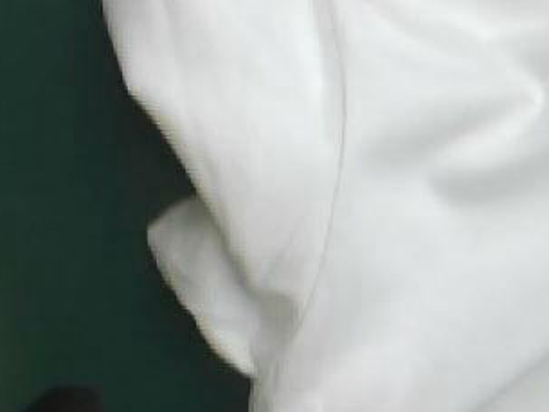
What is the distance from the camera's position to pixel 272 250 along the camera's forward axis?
0.995 feet

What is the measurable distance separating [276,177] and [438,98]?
0.06 metres

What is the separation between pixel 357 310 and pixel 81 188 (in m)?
0.10

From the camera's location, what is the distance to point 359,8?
1.016 feet

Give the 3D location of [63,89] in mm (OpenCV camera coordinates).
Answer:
(-71, -40, 309)

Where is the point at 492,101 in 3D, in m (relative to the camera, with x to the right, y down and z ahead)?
(0.076, -0.037, 0.308)

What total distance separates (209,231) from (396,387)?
0.08 m

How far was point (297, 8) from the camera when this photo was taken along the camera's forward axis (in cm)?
31.0

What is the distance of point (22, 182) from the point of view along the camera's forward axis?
0.31 metres

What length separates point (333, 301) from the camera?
0.999 feet

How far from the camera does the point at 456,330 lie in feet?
1.00

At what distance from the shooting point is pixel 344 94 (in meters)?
0.31

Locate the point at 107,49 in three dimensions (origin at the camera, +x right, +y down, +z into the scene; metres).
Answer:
(-0.057, -0.054, 0.310)

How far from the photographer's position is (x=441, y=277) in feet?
1.00

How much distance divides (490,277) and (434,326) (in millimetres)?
26

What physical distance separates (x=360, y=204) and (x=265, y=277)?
42 mm

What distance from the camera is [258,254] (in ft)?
0.99

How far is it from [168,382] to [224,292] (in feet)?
0.12
